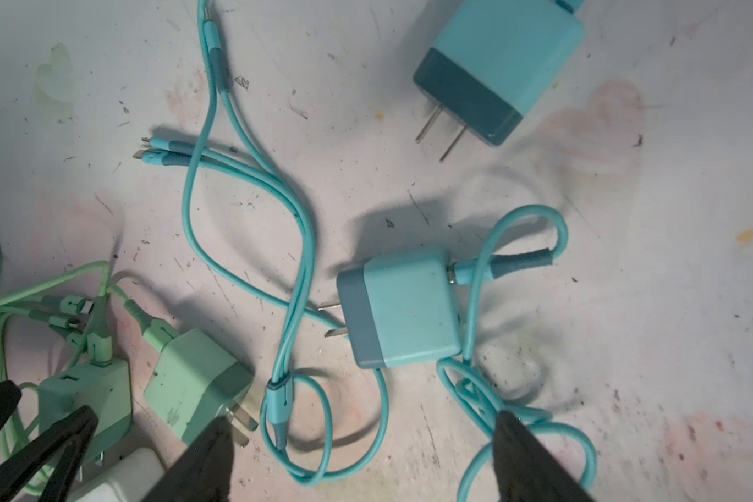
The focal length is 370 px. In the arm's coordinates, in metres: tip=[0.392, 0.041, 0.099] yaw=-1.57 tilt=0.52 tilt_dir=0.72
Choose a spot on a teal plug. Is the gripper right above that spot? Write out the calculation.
Teal plug: pixel (409, 308)
Going straight down, the gripper lands at: (405, 341)
Offset right in the picture ≈ 0.001 m
Offset up in the picture ≈ 0.013 m
Picture right, in the arm's axes = (cos(yaw), sin(yaw)) = (cos(-1.57), sin(-1.57)) = (0.001, -1.000)
Picture up, in the arm's axes = (-sin(yaw), cos(yaw)) = (1.000, 0.001)
Move = offset right · picture right + offset up · picture up = 0.001 · (0.001, -1.000) + 0.013 · (1.000, 0.001) = (0.013, -0.001) m
Target = tip + move = (0.392, 0.041) + (0.013, -0.001) = (0.405, 0.040) m
Length of the move = √(0.013² + (-0.001)²) = 0.013 m
Lined up (within 0.02 m)? 0.013 < 0.02, so yes
